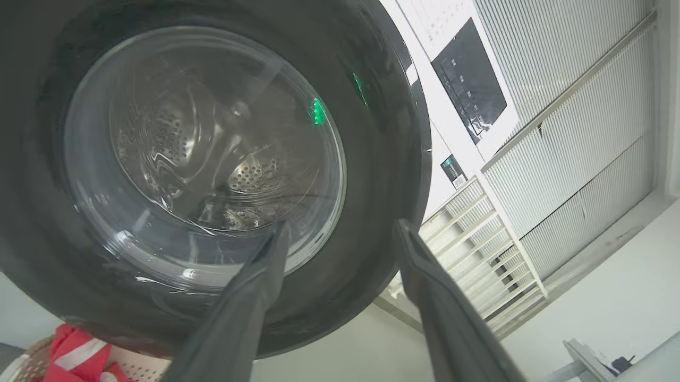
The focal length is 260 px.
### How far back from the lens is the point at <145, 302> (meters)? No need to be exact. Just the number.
0.3

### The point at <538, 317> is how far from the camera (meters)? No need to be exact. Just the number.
2.4

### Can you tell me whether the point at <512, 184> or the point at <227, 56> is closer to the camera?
point at <227, 56>

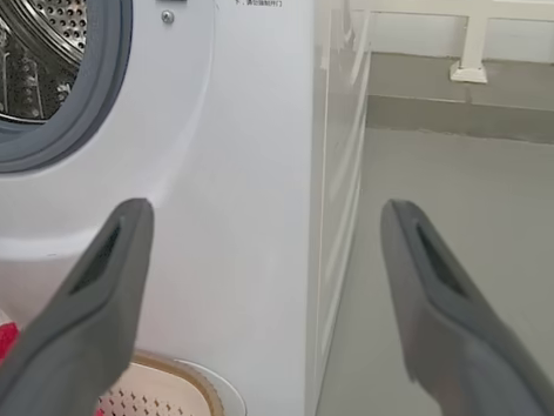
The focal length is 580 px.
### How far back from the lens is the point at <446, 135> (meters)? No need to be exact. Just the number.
1.2

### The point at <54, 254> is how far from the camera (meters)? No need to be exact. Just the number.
0.5

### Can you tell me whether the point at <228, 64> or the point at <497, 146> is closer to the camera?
point at <228, 64>

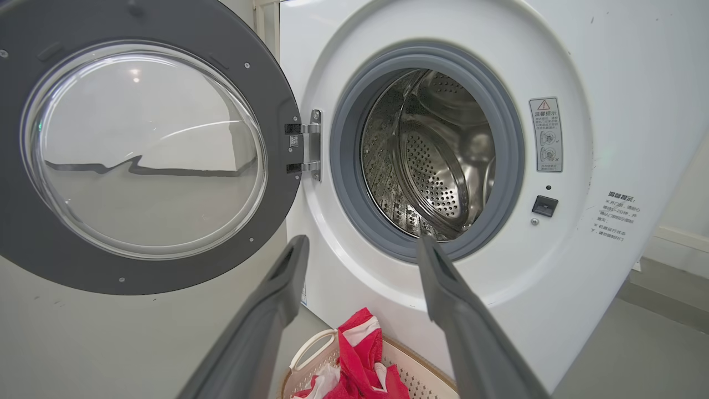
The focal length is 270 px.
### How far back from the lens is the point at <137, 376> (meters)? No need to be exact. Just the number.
0.6

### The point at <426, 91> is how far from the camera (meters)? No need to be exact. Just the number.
0.7

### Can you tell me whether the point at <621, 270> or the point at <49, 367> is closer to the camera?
point at <621, 270>

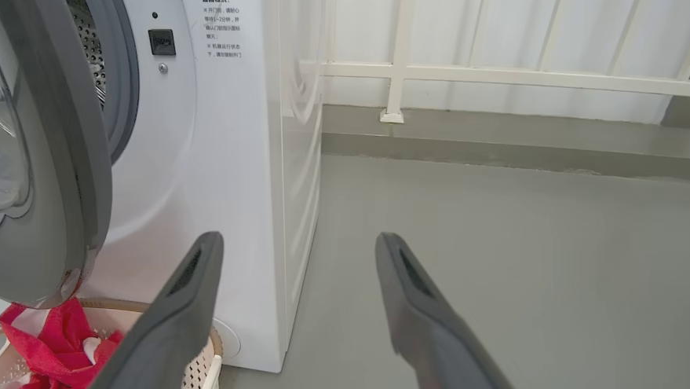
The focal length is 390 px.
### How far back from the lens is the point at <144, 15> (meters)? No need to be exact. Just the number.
0.3

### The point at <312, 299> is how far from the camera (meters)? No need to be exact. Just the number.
0.7

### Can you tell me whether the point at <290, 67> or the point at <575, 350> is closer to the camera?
point at <290, 67>

